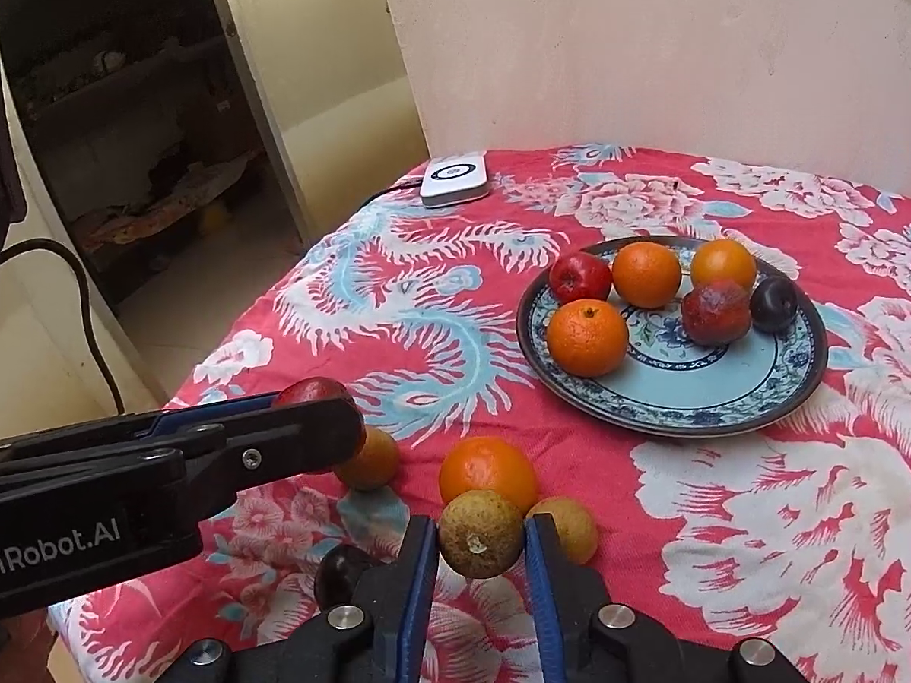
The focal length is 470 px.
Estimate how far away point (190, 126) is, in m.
2.262
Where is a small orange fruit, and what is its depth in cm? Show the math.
Position in the image: (586, 331)
Edges: (547, 338), (628, 338)
Span in pixels = 628 - 547 = 81 px
Physical span ≈ 3.3 cm
Depth = focal length × physical span / span in pixels = 470 × 3.3 / 81 = 19.1 cm
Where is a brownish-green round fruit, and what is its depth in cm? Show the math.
Position in the image: (480, 526)
Edges: (480, 490), (480, 579)
Span in pixels = 579 - 490 = 89 px
Physical span ≈ 2.3 cm
Depth = focal length × physical span / span in pixels = 470 × 2.3 / 89 = 12.1 cm
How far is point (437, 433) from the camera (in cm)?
19.7
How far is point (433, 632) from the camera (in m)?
0.136
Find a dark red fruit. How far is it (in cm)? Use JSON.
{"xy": [712, 310], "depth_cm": 17.9}
